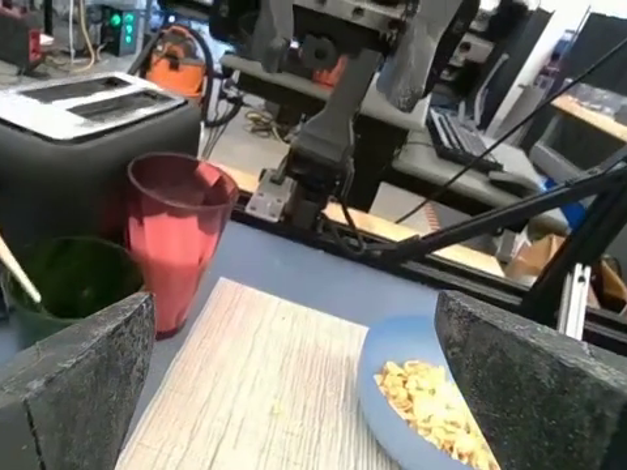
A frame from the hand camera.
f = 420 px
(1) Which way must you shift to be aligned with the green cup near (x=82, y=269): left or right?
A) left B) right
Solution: A)
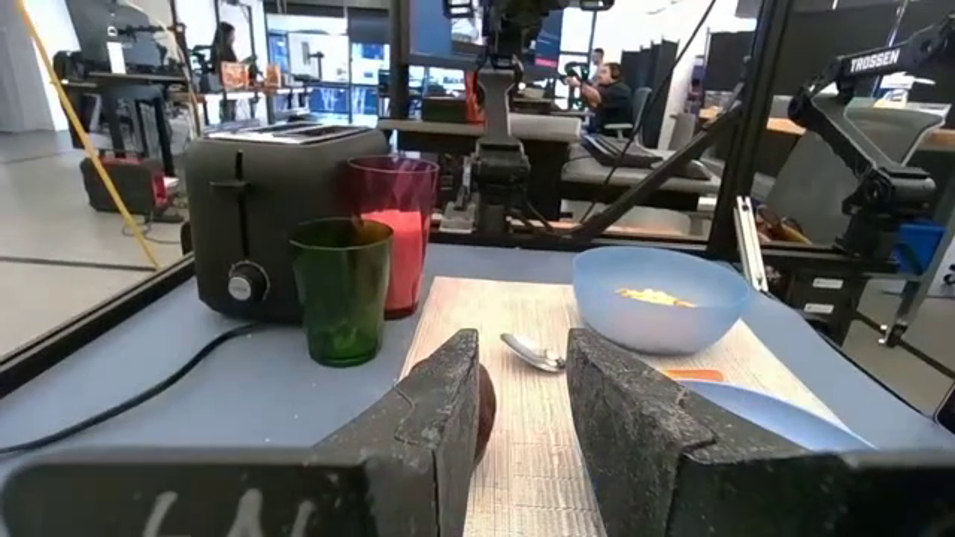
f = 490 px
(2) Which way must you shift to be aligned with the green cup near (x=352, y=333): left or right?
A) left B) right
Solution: A)
